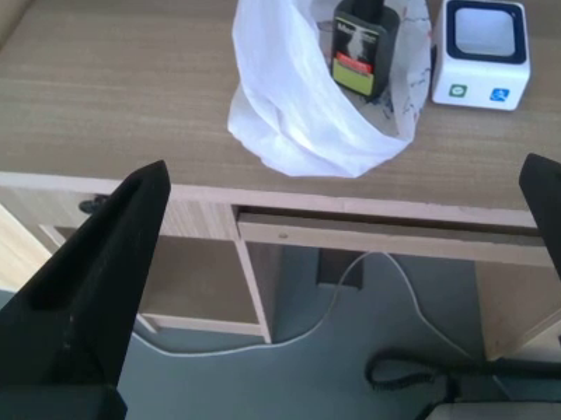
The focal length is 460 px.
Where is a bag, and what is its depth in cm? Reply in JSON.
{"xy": [300, 100], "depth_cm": 38.2}
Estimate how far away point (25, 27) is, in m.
0.58
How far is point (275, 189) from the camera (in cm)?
44.6
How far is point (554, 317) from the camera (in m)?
0.73
